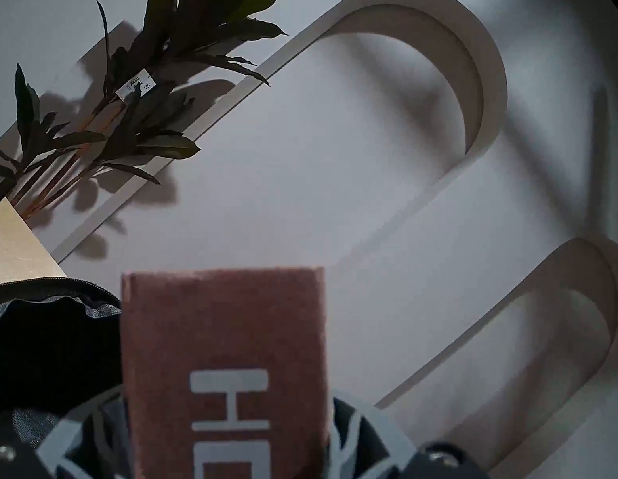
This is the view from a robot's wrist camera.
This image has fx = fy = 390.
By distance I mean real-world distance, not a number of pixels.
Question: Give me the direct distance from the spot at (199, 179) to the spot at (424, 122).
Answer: The distance is about 983 mm.

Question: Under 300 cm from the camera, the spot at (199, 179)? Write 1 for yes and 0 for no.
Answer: 1

